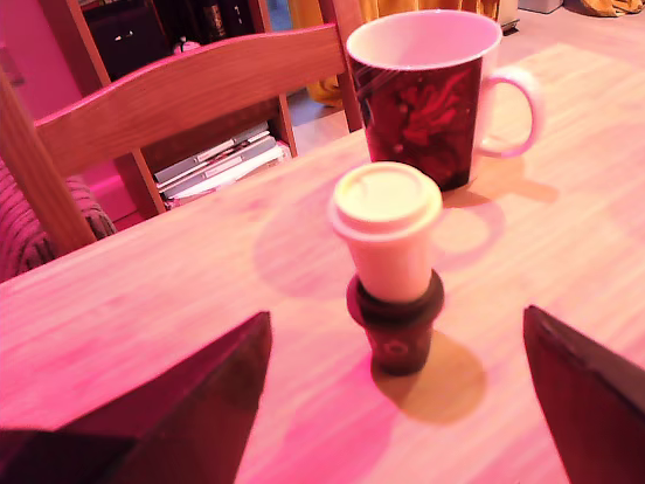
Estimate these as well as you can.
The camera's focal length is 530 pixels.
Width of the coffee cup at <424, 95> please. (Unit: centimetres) 8.9 cm wide.
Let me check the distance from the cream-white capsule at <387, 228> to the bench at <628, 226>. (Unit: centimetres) The distance is about 16.5 cm.
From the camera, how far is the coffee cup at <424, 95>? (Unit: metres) About 0.259 m from the camera.
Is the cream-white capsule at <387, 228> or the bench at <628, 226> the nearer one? Pretty sure it's the cream-white capsule.
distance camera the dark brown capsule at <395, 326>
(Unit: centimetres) Estimated at 18.2 cm.
